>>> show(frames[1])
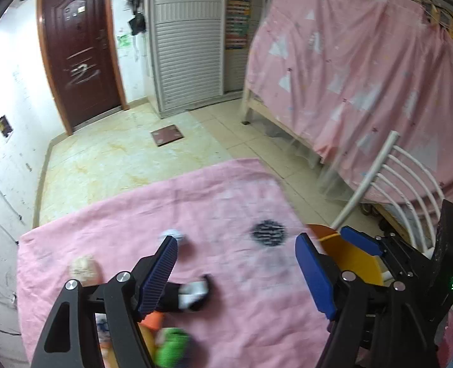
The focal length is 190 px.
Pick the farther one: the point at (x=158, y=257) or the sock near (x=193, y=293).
The more distant is the sock near (x=193, y=293).
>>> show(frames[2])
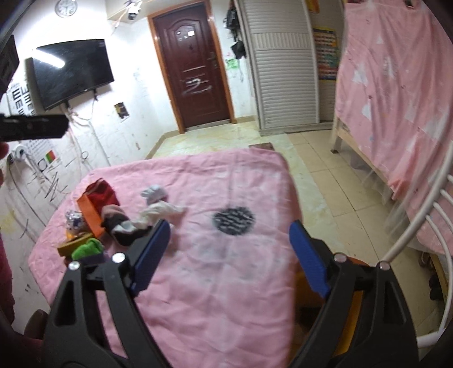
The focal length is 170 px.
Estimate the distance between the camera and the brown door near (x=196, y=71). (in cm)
About 214.9 centimetres.
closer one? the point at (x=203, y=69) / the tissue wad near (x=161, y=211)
It's the tissue wad near (x=161, y=211).
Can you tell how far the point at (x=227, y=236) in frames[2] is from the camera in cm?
19.6 centimetres, roughly.
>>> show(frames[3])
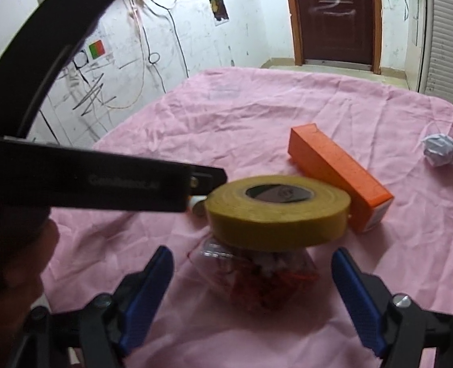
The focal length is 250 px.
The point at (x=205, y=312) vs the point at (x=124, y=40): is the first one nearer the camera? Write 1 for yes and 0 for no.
1
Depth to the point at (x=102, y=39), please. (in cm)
Depth: 87.1 centimetres.
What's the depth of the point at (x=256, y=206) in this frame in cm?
About 11.5 centimetres from the camera.
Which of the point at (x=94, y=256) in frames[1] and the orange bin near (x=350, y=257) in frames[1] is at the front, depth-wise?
The point at (x=94, y=256) in frames[1] is in front.
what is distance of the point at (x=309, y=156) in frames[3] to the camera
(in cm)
Its depth is about 16.7 centimetres.
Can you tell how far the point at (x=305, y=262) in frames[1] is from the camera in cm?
The depth is 9.3 centimetres.
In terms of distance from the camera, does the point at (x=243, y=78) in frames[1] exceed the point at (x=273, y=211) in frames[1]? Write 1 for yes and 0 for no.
1
